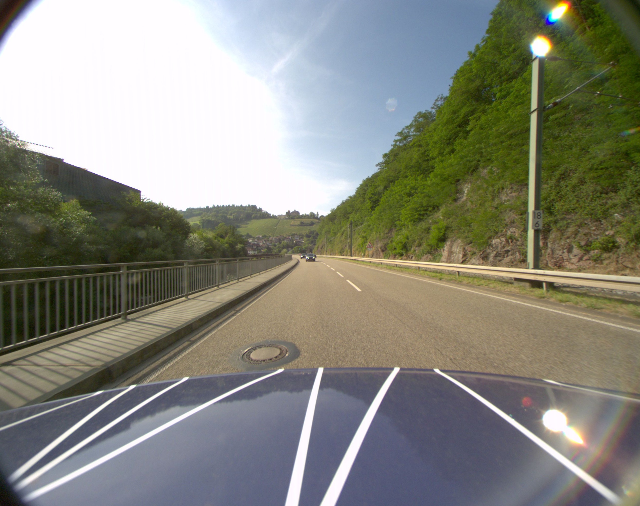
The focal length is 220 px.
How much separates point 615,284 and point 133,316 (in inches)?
416

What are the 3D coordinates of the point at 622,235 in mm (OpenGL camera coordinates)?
(13096, 879, -9775)

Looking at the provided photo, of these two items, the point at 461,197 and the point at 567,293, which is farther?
the point at 461,197

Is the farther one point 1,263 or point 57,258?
point 57,258

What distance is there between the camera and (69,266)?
52.4ft

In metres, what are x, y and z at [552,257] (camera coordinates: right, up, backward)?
(13.12, -0.10, -12.72)

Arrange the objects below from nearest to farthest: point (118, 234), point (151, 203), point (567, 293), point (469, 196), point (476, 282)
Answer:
point (567, 293) → point (476, 282) → point (469, 196) → point (118, 234) → point (151, 203)

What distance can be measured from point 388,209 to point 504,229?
34540 millimetres

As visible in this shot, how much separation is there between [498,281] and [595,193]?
29.3 feet

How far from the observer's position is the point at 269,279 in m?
13.8

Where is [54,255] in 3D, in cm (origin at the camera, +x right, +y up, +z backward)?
(-2047, -1, -1725)

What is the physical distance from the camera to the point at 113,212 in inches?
1334

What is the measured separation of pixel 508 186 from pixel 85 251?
34468mm

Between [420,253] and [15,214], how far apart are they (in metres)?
36.7

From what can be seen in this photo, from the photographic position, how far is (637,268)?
9238 millimetres

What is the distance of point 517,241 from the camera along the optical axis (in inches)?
602

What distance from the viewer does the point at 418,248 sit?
3102 cm

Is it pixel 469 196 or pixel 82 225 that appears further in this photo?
pixel 469 196

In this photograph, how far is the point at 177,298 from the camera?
6660 mm

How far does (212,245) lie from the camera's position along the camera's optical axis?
6129cm

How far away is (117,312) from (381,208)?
174ft

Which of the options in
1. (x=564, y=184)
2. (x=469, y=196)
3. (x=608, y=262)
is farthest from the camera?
(x=469, y=196)

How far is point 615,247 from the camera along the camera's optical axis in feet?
33.6
